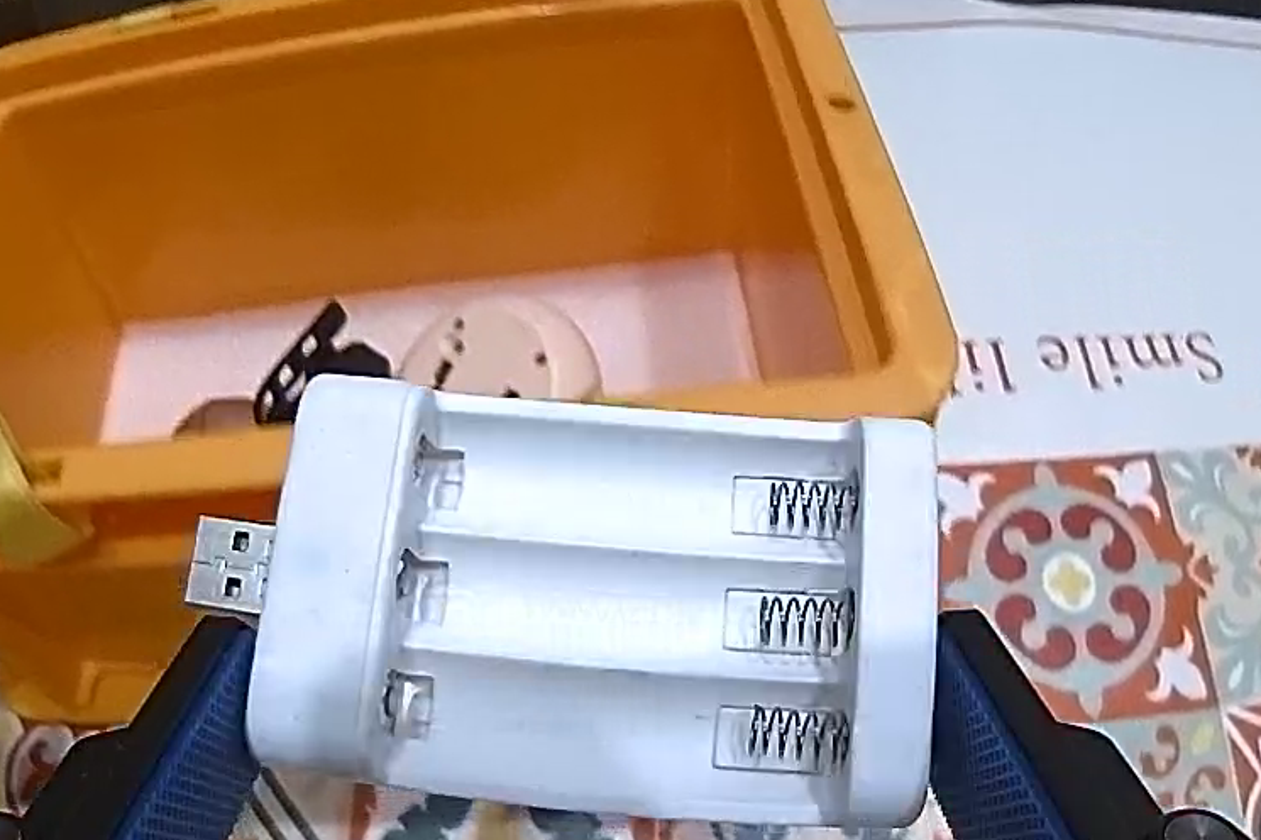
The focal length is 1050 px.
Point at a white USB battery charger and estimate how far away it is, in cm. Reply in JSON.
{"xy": [522, 602], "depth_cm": 11.4}
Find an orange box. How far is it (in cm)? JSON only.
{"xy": [654, 112], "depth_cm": 34.8}
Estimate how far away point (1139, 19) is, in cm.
51.4
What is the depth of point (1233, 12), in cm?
52.4
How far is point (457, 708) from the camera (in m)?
0.109
